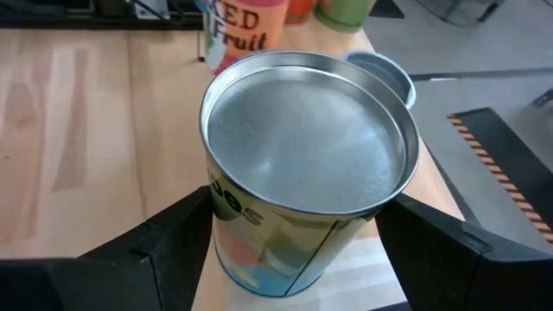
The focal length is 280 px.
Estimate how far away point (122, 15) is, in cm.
45.1
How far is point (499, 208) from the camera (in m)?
1.569
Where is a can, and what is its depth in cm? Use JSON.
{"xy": [244, 22], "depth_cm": 20.2}
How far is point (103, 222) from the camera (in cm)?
29.9
